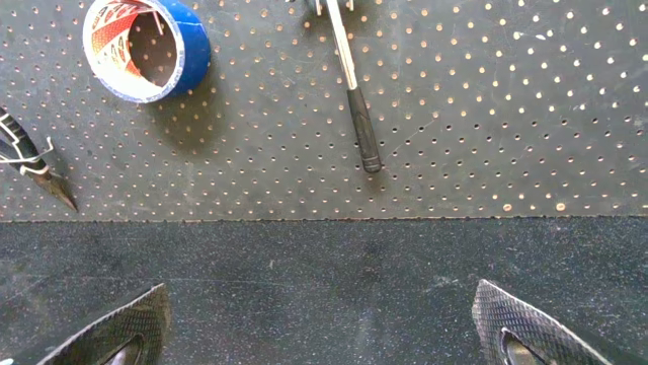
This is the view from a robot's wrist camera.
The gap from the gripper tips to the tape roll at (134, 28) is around 33 centimeters.
